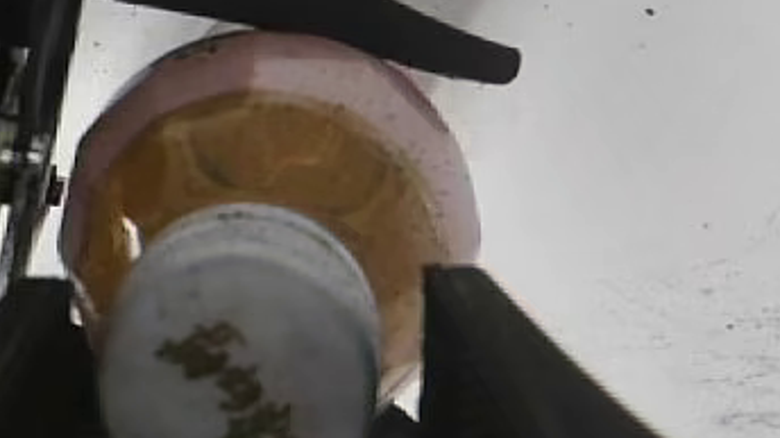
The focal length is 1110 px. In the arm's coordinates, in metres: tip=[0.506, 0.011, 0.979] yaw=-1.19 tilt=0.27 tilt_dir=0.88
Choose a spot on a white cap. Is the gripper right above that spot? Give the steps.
White cap: at (241, 337)
Where the gripper would land: (248, 360)
Error right in the picture ≈ 0.001 m
Error up in the picture ≈ 0.008 m
Picture right, in the arm's axes = (cos(yaw), sin(yaw)) = (cos(-1.19), sin(-1.19)) = (0.372, -0.928)
Picture up, in the arm's axes = (-sin(yaw), cos(yaw)) = (0.928, 0.372)
Move = error right × picture right + error up × picture up = 0.001 × (0.372, -0.928) + 0.008 × (0.928, 0.372) = (0.008, 0.002) m
Target = tip + move = (0.506, 0.011) + (0.008, 0.002) = (0.514, 0.013) m
Length of the move = √(0.008² + 0.002²) = 0.008 m
Lined up (within 0.02 m)? 0.008 < 0.02, so yes
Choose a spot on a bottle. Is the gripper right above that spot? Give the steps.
Bottle: at (191, 184)
Where the gripper would land: (248, 360)
Error right in the picture ≈ -0.010 m
Error up in the picture ≈ 0.014 m
Picture right, in the arm's axes = (cos(yaw), sin(yaw)) = (cos(-1.19), sin(-1.19)) = (0.372, -0.928)
Picture up, in the arm's axes = (-sin(yaw), cos(yaw)) = (0.928, 0.372)
Move = error right × picture right + error up × picture up = -0.010 × (0.372, -0.928) + 0.014 × (0.928, 0.372) = (0.009, 0.014) m
Target = tip + move = (0.506, 0.011) + (0.009, 0.014) = (0.515, 0.025) m
Length of the move = √(0.009² + 0.014²) = 0.017 m
Lined up (within 0.02 m)? 0.017 < 0.02, so yes
